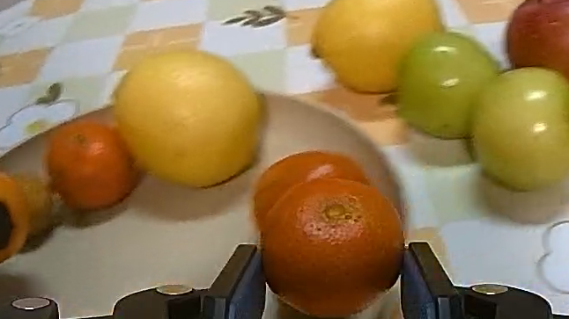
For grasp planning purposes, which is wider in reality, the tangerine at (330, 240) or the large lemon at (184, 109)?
large lemon
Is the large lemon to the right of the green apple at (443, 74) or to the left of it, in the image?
left
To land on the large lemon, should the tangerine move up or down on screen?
up
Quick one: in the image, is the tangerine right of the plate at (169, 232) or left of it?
right
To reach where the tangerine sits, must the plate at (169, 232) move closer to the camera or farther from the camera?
closer
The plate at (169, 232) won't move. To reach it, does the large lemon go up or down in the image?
down
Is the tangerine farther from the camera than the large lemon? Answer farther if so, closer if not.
closer
